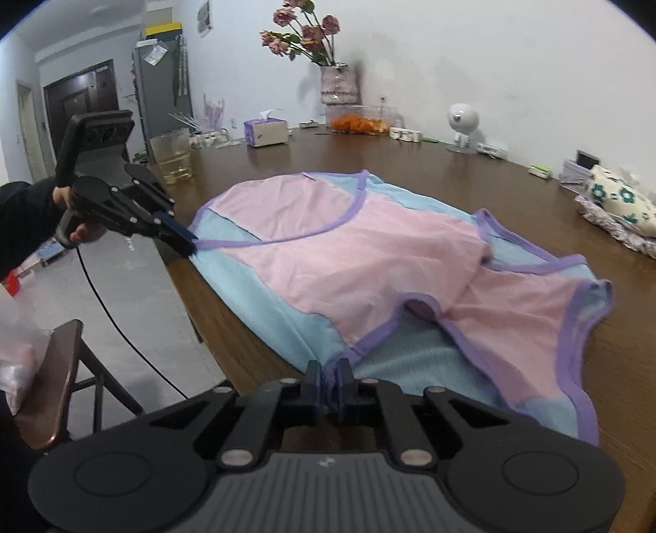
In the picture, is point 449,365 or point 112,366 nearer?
point 449,365

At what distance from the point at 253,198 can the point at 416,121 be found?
70.2cm

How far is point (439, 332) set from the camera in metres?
0.197

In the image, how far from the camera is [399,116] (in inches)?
34.04

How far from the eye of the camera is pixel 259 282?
0.780ft

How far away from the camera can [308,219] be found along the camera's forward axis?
34.5cm

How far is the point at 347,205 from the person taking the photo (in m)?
0.370

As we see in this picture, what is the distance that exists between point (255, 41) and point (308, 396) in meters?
1.928

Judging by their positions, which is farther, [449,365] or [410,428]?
[449,365]

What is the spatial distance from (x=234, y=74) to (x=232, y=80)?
58 millimetres

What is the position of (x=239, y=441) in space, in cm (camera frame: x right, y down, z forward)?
(-2.1, 3.3, 6.2)

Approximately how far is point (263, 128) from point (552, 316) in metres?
0.786

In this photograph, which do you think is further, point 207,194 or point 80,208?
point 207,194

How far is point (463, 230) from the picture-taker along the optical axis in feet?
0.942

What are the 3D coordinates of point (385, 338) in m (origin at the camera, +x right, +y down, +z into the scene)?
(0.035, 0.027, 0.193)

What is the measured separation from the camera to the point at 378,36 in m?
0.734

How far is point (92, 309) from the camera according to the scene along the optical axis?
4.957 ft

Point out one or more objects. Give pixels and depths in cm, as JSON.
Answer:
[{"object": "vase", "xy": [338, 84], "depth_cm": 87.1}]
